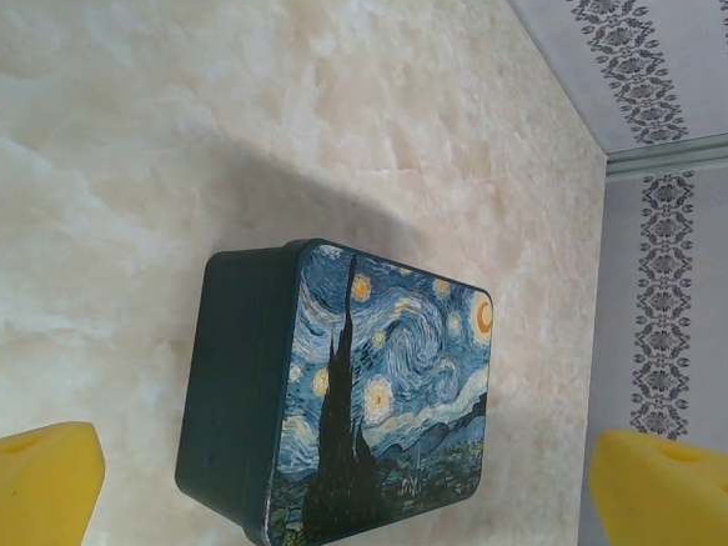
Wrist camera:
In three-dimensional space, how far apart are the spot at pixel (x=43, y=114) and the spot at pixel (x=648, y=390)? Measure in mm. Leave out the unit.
807

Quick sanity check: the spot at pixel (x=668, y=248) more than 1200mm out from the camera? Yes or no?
no

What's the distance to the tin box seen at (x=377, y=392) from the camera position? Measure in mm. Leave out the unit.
235

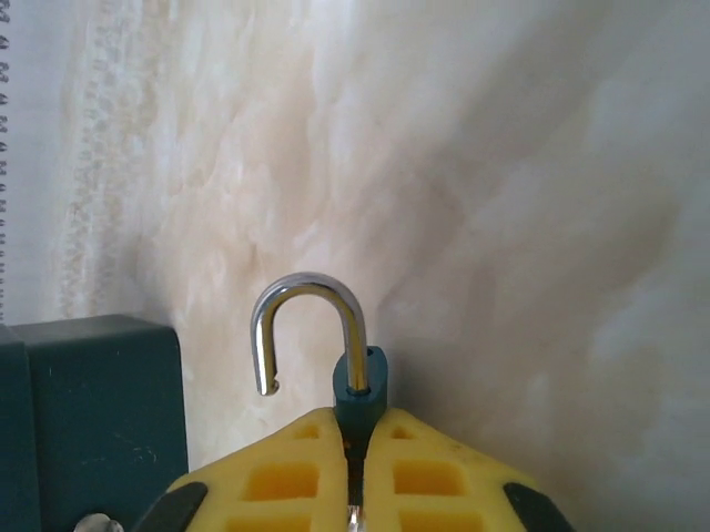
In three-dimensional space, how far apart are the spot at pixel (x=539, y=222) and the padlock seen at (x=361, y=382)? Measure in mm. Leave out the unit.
46

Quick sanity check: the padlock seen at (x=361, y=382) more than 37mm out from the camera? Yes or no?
yes

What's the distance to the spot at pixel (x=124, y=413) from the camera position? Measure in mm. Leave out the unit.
191

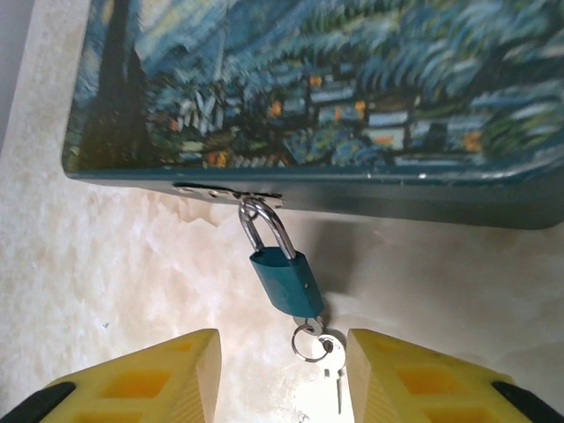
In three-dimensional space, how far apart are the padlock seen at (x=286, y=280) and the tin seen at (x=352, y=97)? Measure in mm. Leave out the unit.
76

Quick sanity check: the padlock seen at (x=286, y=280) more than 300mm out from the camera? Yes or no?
no

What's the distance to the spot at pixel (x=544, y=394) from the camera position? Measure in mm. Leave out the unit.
96

